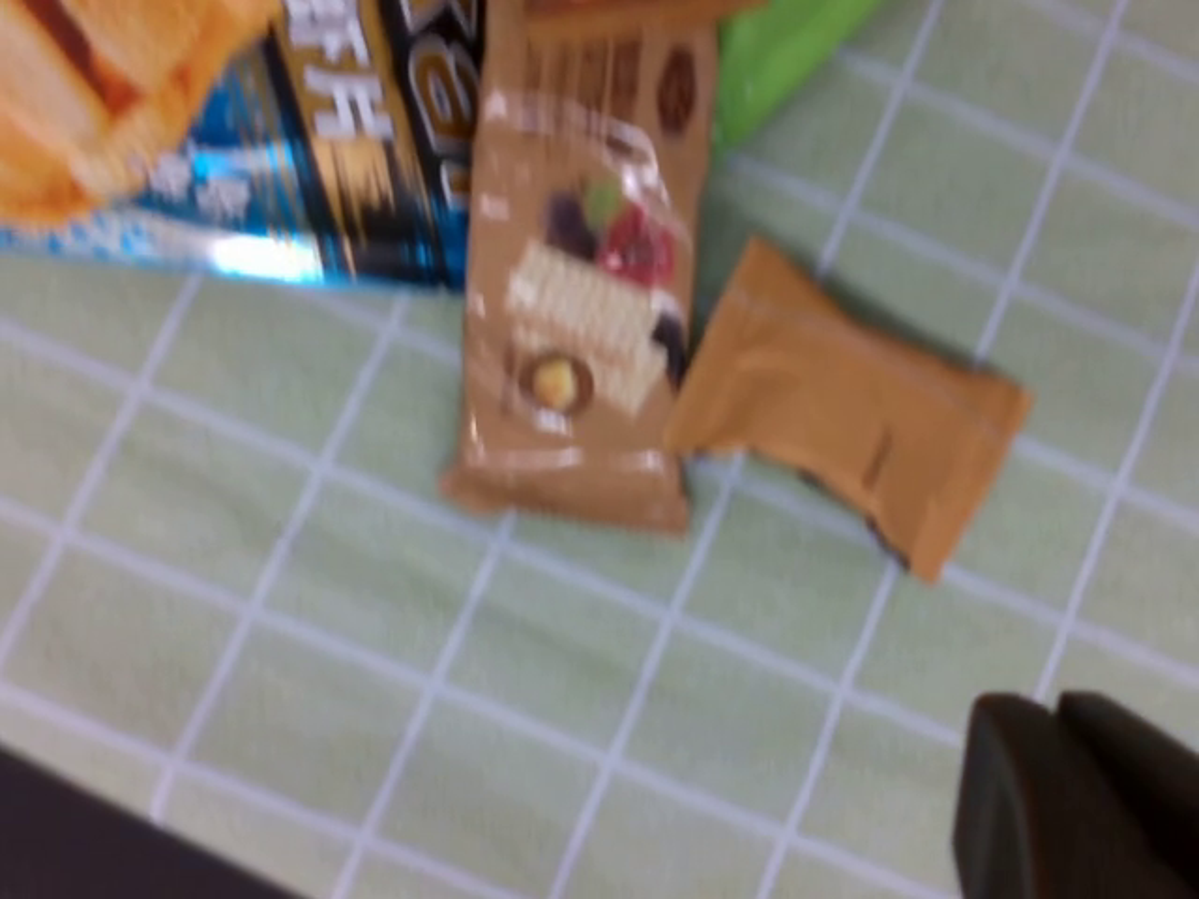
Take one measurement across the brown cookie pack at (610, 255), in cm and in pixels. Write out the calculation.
Real span: about 5.2 cm
Edge pixels: (469, 239), (695, 265)
Span in the image = sqrt((695 - 469)^2 + (265 - 239)^2) = 227 px
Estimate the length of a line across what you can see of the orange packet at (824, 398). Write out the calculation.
Real span: about 7.9 cm
Edge pixels: (704, 335), (989, 485)
Span in the image = sqrt((989 - 704)^2 + (485 - 335)^2) = 322 px
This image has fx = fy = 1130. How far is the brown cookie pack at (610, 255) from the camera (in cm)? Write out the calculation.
Depth = focal length * real span / span in the image = 1130 * 5.2 / 227 = 25.9 cm
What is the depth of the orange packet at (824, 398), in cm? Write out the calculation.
Depth = focal length * real span / span in the image = 1130 * 7.9 / 322 = 27.7 cm
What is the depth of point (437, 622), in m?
0.271
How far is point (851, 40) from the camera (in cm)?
30.0
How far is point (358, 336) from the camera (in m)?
0.277
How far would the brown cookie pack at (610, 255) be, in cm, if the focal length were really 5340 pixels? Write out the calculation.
Depth = focal length * real span / span in the image = 5340 * 5.2 / 227 = 122.3 cm
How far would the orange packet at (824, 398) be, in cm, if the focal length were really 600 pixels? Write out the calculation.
Depth = focal length * real span / span in the image = 600 * 7.9 / 322 = 14.7 cm
